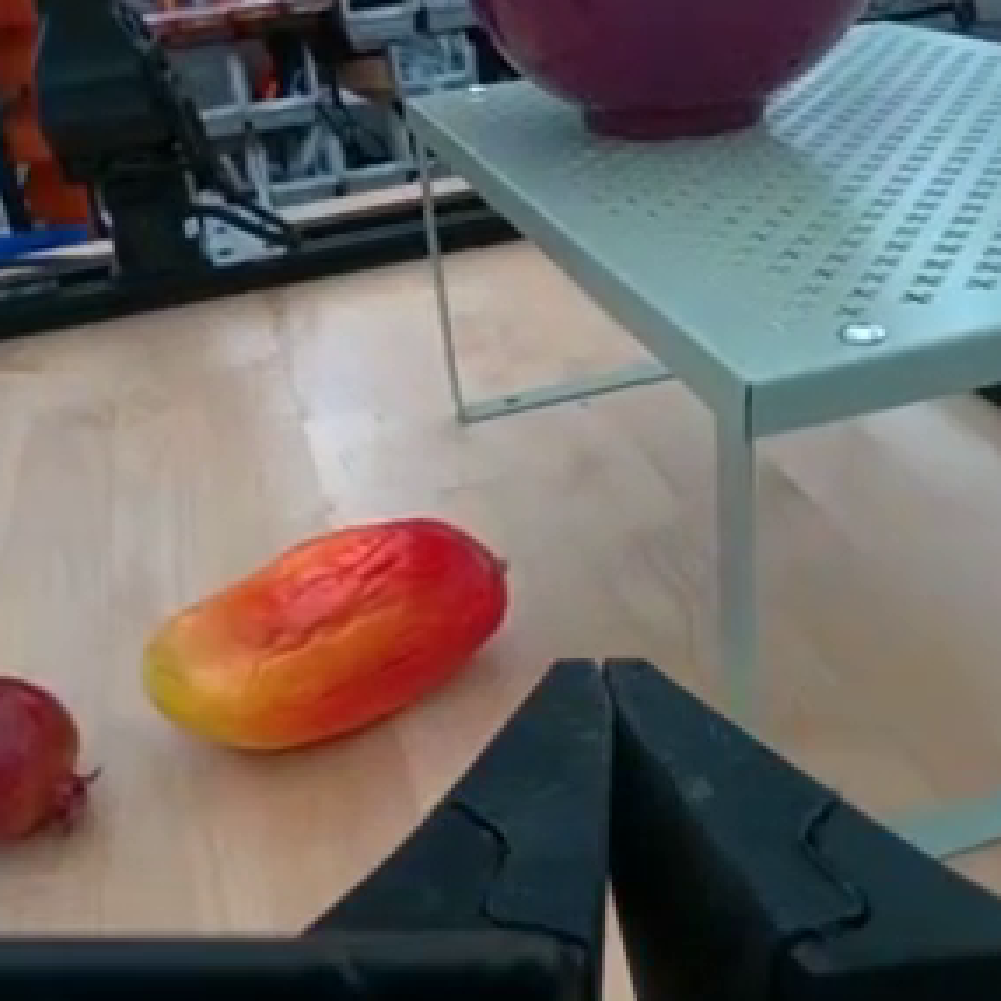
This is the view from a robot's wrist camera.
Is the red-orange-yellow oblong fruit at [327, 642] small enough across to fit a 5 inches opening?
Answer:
Yes
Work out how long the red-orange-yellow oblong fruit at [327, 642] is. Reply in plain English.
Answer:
Around 4.5 inches, longest side.
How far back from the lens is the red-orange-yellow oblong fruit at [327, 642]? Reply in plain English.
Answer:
I'd estimate 13.9 inches.
